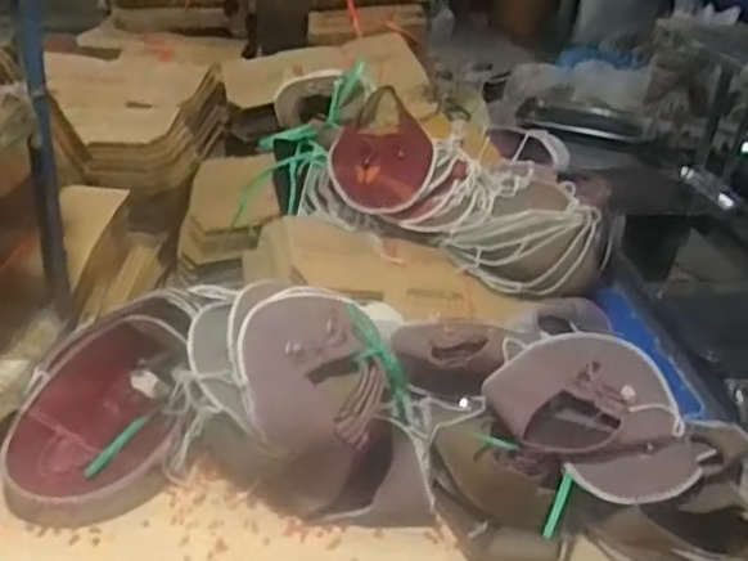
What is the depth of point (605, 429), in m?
0.781
